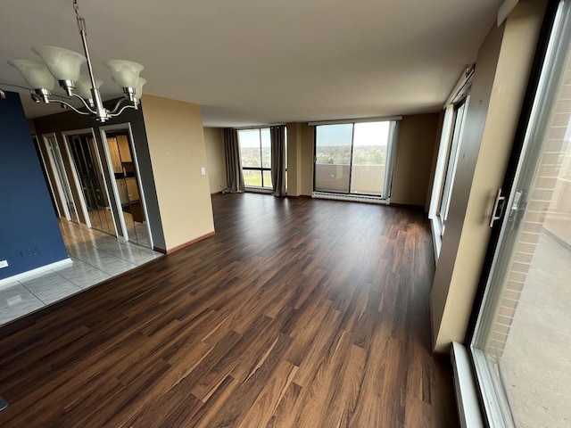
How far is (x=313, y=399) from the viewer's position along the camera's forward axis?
4.67 ft

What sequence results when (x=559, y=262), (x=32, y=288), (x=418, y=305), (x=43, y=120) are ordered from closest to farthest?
(x=559, y=262), (x=418, y=305), (x=32, y=288), (x=43, y=120)

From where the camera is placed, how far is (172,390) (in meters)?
1.50

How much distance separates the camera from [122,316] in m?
2.18

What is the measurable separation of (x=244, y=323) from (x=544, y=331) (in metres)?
1.93

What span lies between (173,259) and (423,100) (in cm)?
464

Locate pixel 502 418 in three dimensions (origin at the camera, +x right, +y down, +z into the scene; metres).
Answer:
(1.09, 1.02, 1.13)

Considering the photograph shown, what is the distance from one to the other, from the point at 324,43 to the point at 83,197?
540cm

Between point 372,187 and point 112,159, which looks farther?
point 372,187

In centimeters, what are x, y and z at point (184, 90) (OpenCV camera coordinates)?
(-125, -152, 278)

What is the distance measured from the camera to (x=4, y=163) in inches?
105

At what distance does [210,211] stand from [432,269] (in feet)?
11.8

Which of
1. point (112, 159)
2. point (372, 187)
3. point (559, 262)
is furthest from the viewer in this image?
point (372, 187)

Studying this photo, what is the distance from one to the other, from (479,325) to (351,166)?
5447 millimetres

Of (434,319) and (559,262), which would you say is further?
(434,319)

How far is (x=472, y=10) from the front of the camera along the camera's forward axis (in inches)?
48.9

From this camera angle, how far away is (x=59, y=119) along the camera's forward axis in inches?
163

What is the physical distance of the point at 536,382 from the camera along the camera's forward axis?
1.03 metres

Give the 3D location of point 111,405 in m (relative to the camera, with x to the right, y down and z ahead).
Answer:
(-1.09, 1.20, 1.42)

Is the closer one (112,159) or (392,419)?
(392,419)

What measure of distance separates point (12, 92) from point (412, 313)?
499 cm

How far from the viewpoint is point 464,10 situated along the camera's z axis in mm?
1244

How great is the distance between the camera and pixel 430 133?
525 centimetres
